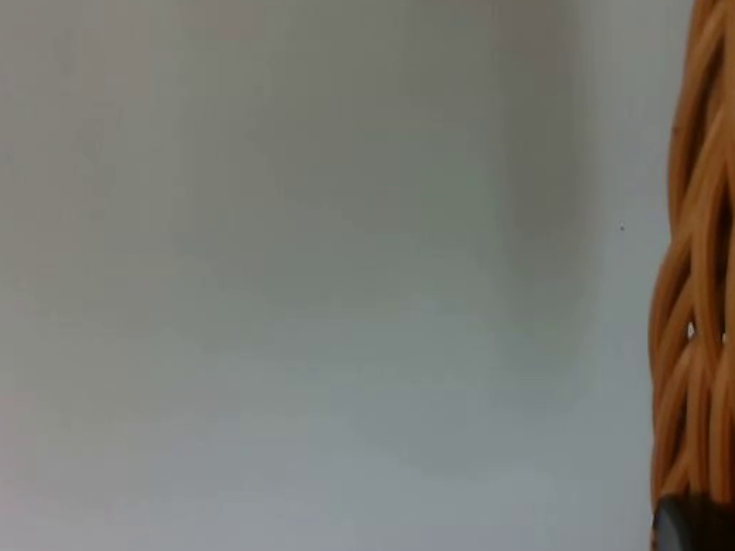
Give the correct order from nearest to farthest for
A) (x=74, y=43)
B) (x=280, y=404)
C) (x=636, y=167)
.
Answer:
(x=74, y=43)
(x=280, y=404)
(x=636, y=167)

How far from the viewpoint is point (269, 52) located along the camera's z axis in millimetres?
254

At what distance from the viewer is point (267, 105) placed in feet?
0.84

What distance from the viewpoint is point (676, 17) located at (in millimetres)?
312

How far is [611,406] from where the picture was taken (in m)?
0.33

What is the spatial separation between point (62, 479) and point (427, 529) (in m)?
0.12

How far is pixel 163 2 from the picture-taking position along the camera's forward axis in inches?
9.45

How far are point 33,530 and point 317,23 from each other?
0.17 meters

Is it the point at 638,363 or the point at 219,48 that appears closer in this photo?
the point at 219,48

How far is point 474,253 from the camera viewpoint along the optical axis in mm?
292

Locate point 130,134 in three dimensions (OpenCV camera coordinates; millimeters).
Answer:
(-64, -38, 242)

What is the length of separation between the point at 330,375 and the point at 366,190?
6.0cm

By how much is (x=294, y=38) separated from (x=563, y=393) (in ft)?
0.52

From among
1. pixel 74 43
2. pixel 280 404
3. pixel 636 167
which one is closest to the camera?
pixel 74 43

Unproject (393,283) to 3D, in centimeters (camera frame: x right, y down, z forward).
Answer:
(0.8, 0.3, 28.1)

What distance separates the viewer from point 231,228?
0.26 meters

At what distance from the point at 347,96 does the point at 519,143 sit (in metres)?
0.07

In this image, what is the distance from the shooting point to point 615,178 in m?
0.31

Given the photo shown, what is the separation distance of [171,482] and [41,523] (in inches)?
1.43

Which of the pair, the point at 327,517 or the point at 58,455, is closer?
the point at 58,455

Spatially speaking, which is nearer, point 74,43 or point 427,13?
point 74,43

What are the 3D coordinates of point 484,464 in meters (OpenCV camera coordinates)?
(0.042, 0.068, 0.308)

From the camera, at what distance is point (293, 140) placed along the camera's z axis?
10.24 inches
